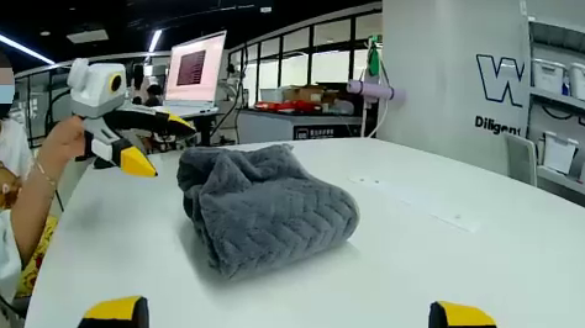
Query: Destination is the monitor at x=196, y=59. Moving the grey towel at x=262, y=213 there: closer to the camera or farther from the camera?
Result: farther
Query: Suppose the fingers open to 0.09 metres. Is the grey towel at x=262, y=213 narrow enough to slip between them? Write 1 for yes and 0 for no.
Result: 0
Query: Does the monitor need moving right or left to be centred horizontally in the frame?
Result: right
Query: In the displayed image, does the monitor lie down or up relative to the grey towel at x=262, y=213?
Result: up
